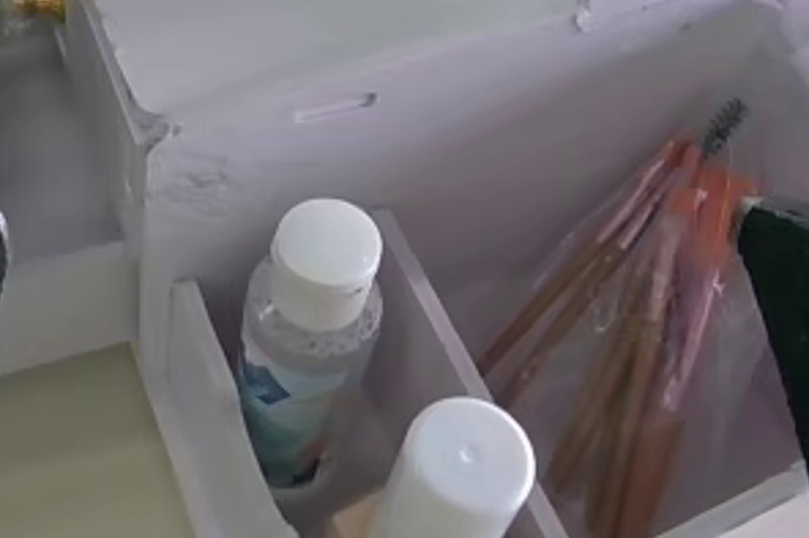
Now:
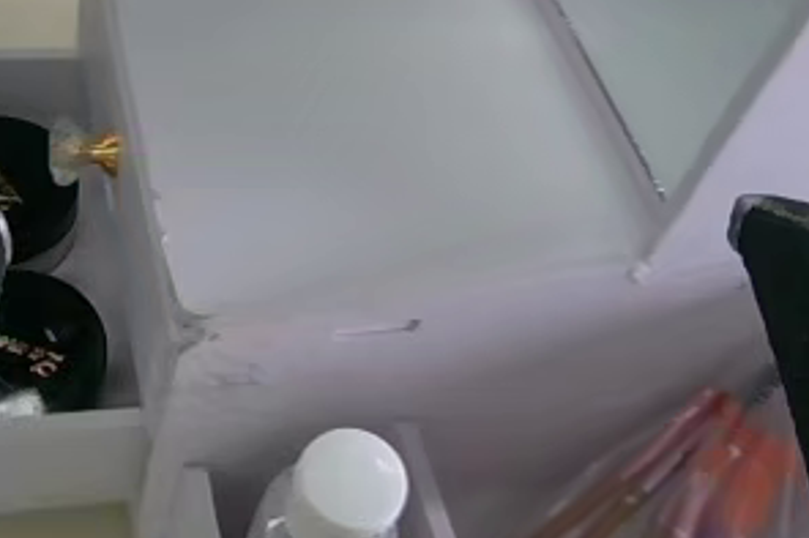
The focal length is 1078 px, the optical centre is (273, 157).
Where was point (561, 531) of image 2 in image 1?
[547, 298]
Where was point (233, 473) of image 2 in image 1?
[221, 280]
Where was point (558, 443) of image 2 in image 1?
[533, 219]
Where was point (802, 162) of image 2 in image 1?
out of view
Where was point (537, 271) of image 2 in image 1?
[481, 33]
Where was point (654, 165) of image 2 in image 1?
out of view
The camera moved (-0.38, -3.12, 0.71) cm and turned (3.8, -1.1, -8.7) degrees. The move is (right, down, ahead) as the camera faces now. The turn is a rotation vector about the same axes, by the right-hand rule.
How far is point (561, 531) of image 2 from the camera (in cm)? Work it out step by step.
Match in image 1: (547, 298)
Lens distortion: small
Corrected for the turn = (547, 298) rotated by (-3.8, 1.1, 8.7) degrees = (542, 414)
Shift in y = 414 − 531 = -117 px
Pixels from centre = 414 − 157 = 257 px
Depth = (focal length × move down − pixels from centre × move ahead) ÷ shift = (1078 × (-3.12) − 257 × 0.71) ÷ (-117) = (-3363.36 − 182.47) ÷ (-117) = -3545.83 ÷ (-117) = 30.3 cm
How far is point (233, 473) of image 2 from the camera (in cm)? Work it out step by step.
Match in image 1: (221, 280)
Lens distortion: small
Corrected for the turn = (221, 280) rotated by (-3.8, 1.1, 8.7) degrees = (218, 345)
Shift in y = 345 − 473 = -128 px
Pixels from centre = 345 − 157 = 188 px
Depth = (focal length × move down − pixels from centre × move ahead) ÷ shift = (1078 × (-3.12) − 188 × 0.71) ÷ (-128) = (-3363.36 − 133.48) ÷ (-128) = -3496.84 ÷ (-128) = 27.3 cm
